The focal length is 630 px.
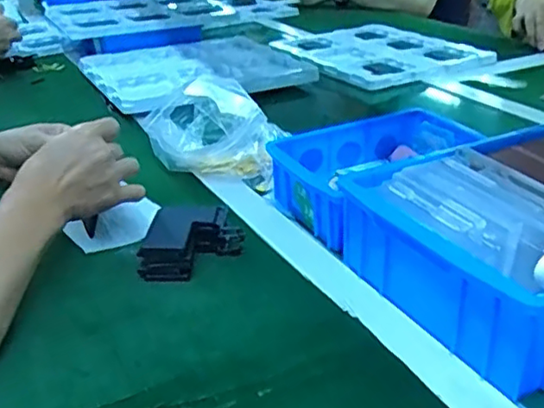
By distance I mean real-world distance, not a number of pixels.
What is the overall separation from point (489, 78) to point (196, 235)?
713 millimetres

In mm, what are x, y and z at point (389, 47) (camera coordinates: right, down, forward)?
(236, -315, 1276)

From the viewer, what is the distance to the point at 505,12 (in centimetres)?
140.2

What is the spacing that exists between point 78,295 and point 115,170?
0.369ft

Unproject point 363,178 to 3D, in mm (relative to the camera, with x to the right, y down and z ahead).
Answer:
(75, -21, 520)

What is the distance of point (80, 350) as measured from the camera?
44.1 centimetres

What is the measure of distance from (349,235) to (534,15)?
2.937 ft

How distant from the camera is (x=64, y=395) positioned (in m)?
0.40

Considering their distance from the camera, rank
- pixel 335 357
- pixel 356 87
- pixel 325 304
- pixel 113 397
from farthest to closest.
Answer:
pixel 356 87 > pixel 325 304 > pixel 335 357 > pixel 113 397

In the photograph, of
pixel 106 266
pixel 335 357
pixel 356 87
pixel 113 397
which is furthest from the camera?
pixel 356 87

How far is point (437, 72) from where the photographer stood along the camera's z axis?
3.512 ft

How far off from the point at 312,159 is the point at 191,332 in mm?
271

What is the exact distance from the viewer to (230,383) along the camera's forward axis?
41.0 cm

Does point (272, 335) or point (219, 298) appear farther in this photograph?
point (219, 298)

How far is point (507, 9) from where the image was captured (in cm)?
139.4

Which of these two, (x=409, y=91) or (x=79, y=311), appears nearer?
(x=79, y=311)

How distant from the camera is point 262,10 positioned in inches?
64.47

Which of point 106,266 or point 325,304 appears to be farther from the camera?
point 106,266

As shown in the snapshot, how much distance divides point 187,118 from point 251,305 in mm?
325

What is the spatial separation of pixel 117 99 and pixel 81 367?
1.821 feet

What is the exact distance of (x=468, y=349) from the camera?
0.42 m

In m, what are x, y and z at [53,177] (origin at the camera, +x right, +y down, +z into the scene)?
(-0.178, -0.022, 0.507)

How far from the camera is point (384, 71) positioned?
1103 millimetres
